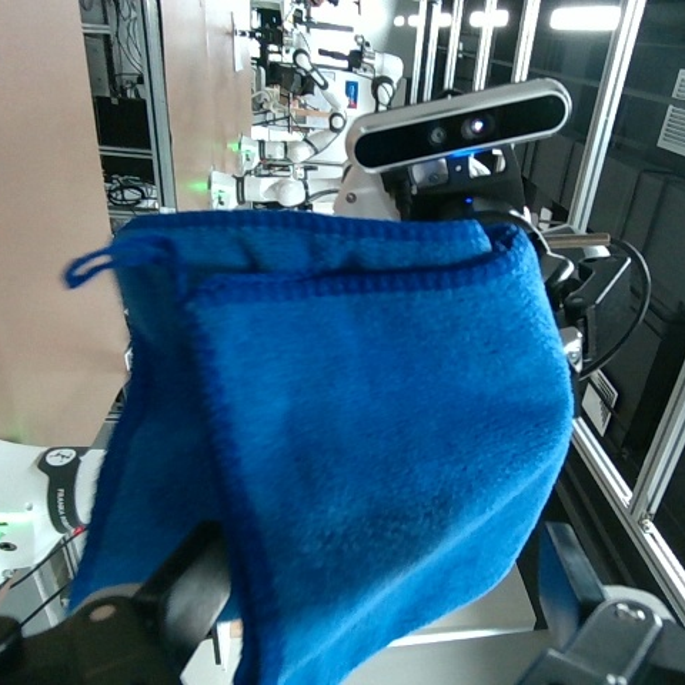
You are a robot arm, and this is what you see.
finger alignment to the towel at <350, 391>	Left: 8 millimetres, up: 52 millimetres
